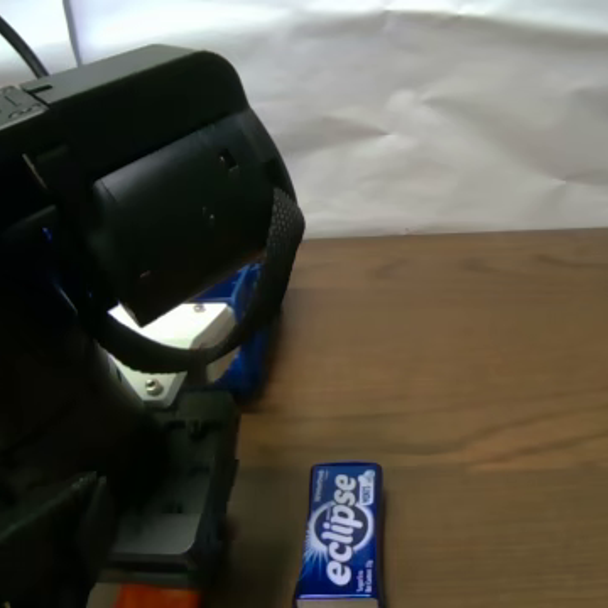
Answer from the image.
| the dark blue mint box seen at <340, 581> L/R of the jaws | left |
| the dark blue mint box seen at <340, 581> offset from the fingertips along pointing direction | 8 cm |
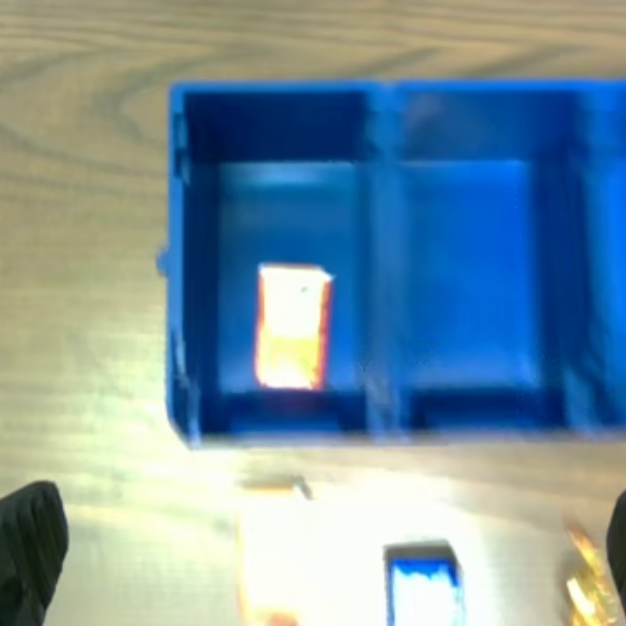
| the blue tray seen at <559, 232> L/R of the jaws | right |
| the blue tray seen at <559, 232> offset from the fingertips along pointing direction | 22 cm |
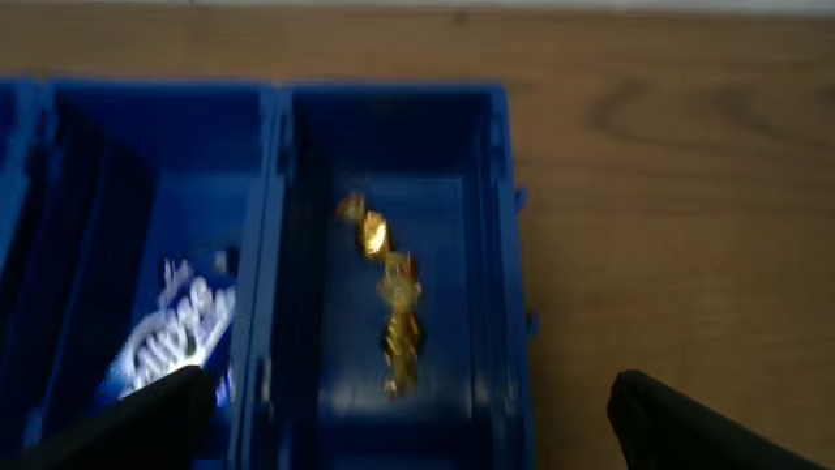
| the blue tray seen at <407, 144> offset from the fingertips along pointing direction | 15 cm |
